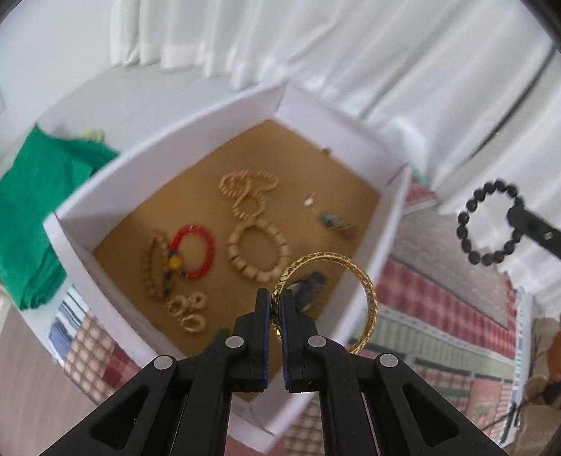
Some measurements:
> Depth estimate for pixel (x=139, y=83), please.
I'd say 463 millimeters.
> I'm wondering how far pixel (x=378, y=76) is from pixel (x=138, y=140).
Close to 538 millimeters.
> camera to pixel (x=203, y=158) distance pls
I'd say 358 millimeters.
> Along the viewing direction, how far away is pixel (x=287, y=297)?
That's 108 millimeters.
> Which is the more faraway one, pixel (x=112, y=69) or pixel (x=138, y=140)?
That's pixel (x=112, y=69).
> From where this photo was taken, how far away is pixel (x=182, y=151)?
About 298 millimeters.
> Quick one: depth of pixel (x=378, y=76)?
Maybe 419 millimeters.
